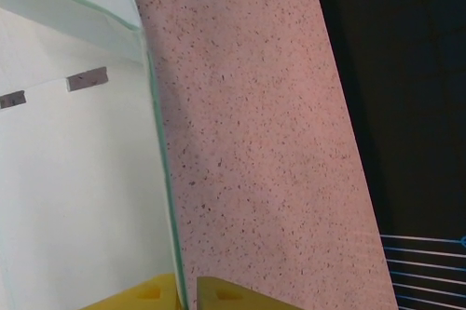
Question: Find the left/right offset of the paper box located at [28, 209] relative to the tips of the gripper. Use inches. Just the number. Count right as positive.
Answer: -3.1

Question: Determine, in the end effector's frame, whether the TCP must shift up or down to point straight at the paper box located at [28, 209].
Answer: down

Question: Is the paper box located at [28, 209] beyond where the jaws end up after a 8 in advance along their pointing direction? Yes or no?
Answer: No

